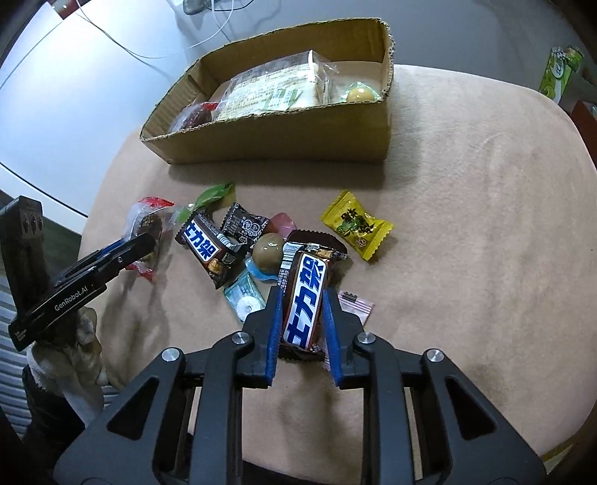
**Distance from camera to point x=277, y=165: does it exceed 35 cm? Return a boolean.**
false

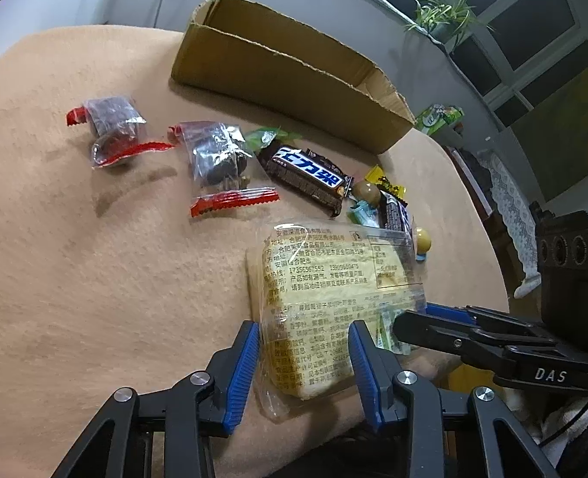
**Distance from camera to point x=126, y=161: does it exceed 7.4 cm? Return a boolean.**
true

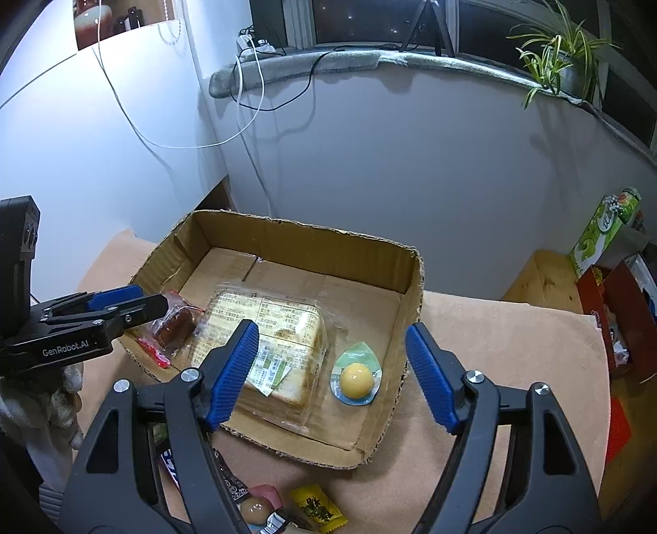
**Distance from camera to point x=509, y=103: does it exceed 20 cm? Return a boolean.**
true

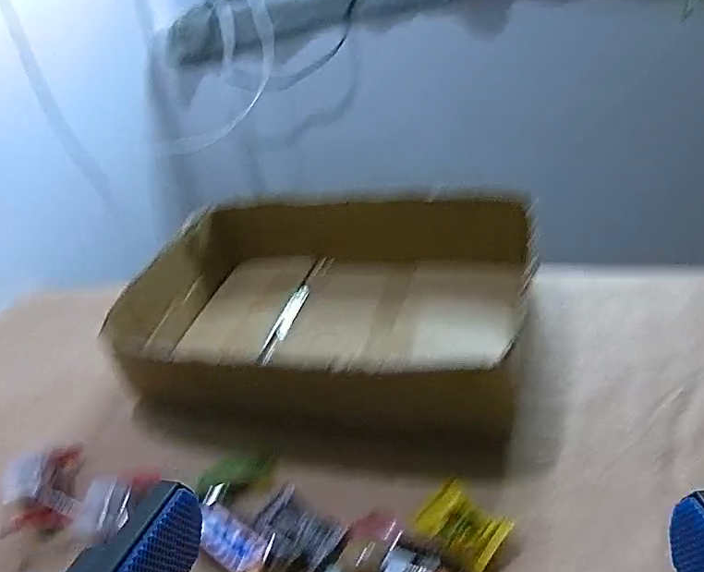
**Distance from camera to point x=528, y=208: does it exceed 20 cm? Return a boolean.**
true

